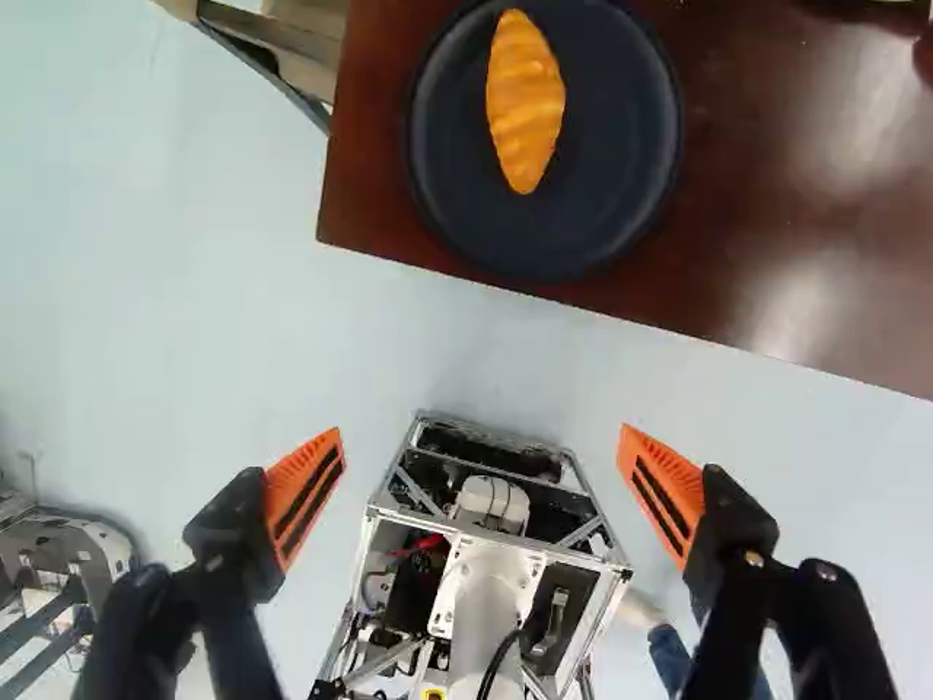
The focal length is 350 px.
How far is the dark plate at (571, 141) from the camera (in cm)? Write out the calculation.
True size ≈ 26.0 cm
Opposite edges: (406, 141), (680, 141)
Size in pixels = 680 - 406 = 274 px
Distance = focal length · true size / size in pixels = 350 · 26.0 / 274 = 33.2 cm
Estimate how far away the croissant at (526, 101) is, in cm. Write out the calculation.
True size ≈ 6.8 cm
Opposite edges: (486, 101), (564, 101)
Size in pixels = 564 - 486 = 78 px
Distance = focal length · true size / size in pixels = 350 · 6.8 / 78 = 30.5 cm
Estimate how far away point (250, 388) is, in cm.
115.7
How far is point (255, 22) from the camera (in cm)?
44.4
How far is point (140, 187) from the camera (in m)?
1.008
